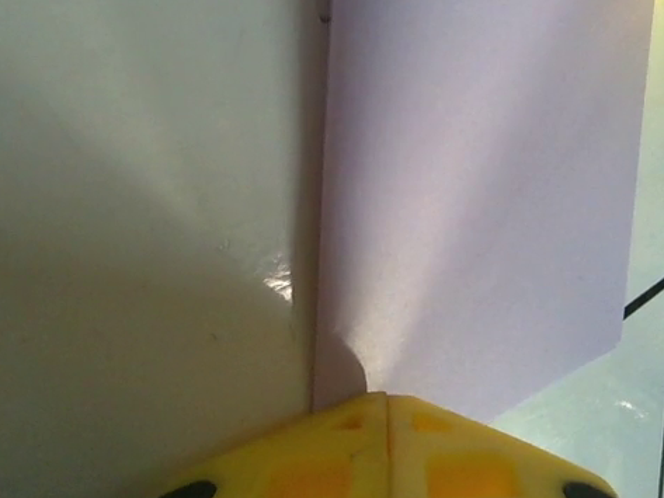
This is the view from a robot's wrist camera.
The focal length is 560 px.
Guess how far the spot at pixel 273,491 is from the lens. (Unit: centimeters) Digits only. 7.1
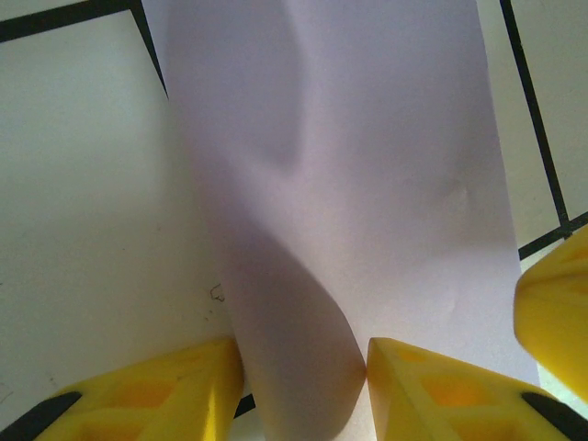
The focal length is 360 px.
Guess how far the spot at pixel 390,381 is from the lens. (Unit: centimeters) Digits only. 7.5
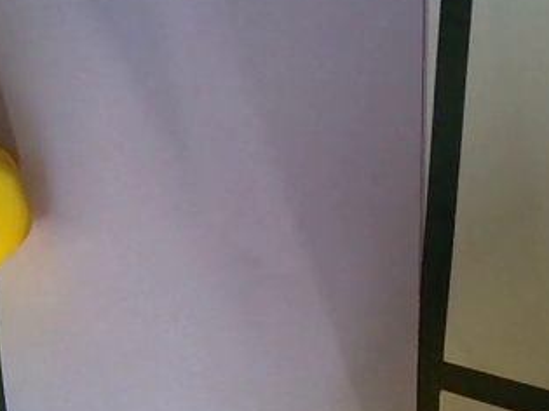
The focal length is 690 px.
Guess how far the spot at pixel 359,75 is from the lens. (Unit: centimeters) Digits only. 8.8
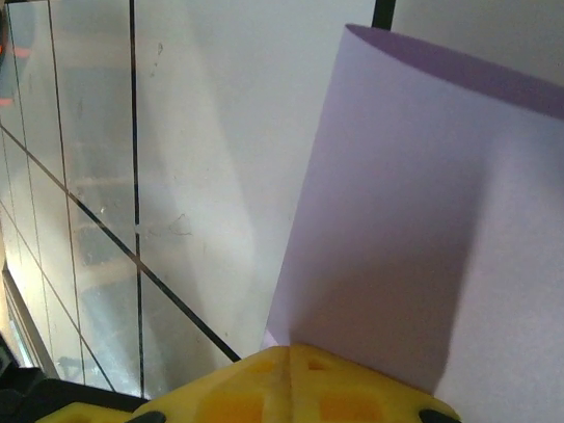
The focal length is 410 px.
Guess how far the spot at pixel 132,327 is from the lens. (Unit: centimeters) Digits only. 18.6
